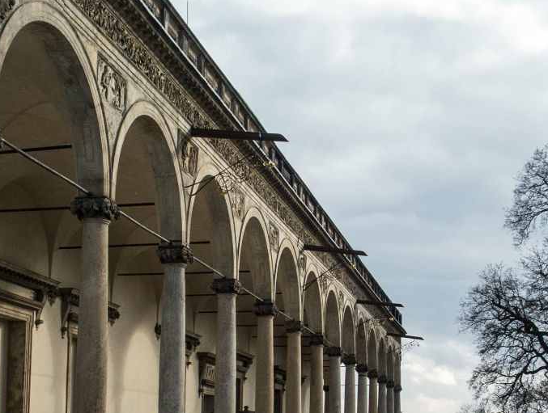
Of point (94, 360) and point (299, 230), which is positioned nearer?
point (94, 360)

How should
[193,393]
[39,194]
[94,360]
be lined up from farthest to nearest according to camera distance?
[193,393] → [39,194] → [94,360]

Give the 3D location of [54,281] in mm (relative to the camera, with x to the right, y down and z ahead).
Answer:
(-4921, 1685, 22263)

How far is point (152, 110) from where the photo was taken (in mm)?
17342

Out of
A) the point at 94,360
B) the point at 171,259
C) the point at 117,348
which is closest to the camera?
the point at 94,360

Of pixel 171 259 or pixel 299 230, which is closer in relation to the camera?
pixel 171 259

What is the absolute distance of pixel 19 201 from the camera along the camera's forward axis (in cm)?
2124

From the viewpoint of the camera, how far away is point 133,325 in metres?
28.5

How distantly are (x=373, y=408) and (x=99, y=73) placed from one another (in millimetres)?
34844

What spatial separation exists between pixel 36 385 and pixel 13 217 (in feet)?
12.3

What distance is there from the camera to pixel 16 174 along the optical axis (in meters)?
20.2

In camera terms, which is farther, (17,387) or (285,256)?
(285,256)

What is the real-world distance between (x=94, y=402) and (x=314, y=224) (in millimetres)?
17993

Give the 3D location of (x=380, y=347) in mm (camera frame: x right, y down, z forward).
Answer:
(5420, 7161, 51016)

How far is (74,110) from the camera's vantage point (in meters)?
14.7

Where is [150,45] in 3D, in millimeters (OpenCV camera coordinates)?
(-2106, -2747, 17226)

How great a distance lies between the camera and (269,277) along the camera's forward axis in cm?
2598

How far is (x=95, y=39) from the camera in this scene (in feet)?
49.0

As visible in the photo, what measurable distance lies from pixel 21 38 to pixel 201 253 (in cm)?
1516

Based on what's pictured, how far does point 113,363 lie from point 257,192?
6.44 m

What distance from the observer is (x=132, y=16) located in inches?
633

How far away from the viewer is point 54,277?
22623 mm

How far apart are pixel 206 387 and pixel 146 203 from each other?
50.9ft
